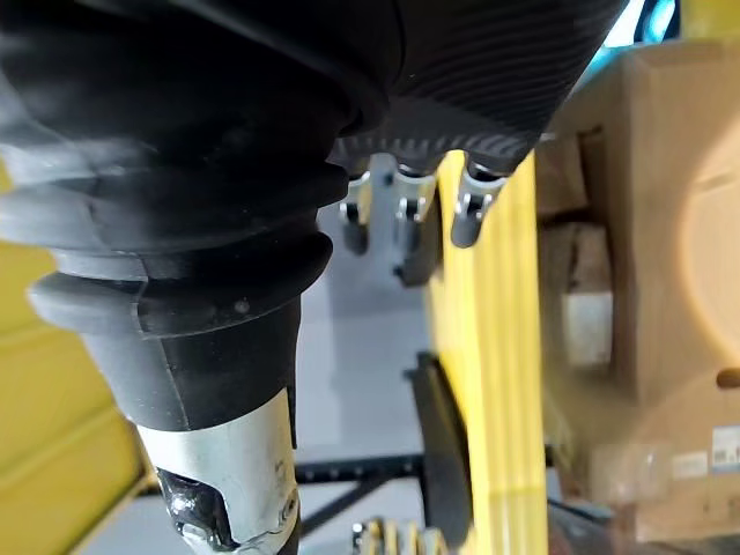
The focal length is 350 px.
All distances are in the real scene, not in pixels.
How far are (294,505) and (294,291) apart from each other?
0.068 metres

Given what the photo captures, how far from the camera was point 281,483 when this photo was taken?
0.091 m

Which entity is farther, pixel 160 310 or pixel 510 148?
pixel 510 148

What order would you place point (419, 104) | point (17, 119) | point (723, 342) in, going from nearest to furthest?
point (17, 119)
point (419, 104)
point (723, 342)

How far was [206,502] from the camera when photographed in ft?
0.271

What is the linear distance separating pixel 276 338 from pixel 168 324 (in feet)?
0.071

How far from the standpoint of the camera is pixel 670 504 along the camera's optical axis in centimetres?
37.1

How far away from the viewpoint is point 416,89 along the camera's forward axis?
0.073 meters

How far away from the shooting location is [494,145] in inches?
3.71

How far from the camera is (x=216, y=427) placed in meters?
0.073

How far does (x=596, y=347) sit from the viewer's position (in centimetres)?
42.6

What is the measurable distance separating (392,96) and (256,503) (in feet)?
0.331

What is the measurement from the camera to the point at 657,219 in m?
0.379

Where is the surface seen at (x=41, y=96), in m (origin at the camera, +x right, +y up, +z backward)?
(-0.038, 0.023, -0.040)

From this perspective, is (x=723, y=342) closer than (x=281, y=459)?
No

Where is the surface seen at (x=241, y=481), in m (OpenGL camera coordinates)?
(-0.029, -0.045, -0.084)

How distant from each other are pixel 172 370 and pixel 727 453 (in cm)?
55.5

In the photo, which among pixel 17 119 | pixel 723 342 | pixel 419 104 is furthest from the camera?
pixel 723 342

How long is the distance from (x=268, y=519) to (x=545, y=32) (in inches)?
4.81

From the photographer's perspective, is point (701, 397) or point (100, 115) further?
point (701, 397)

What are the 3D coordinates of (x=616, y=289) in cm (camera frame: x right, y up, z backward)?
(30.0, 0.3, -41.2)

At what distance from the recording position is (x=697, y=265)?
376mm
